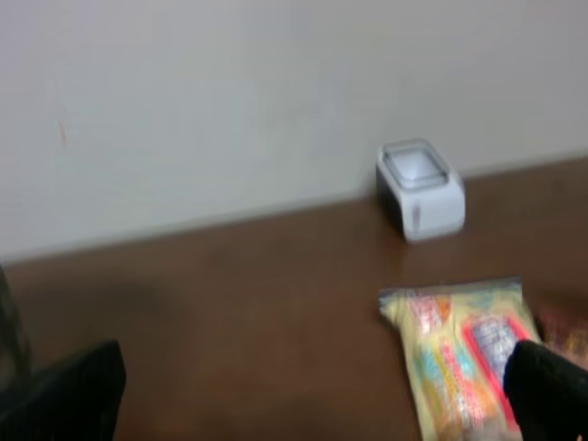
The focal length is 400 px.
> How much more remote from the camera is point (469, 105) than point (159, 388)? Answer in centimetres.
approx. 26.0 centimeters
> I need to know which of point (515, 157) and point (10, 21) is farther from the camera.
point (515, 157)
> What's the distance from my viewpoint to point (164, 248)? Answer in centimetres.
approx. 56.6 centimeters
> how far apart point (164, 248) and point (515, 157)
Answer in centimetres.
approx. 59.1 centimeters
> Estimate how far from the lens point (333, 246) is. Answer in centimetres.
approx. 51.5 centimeters
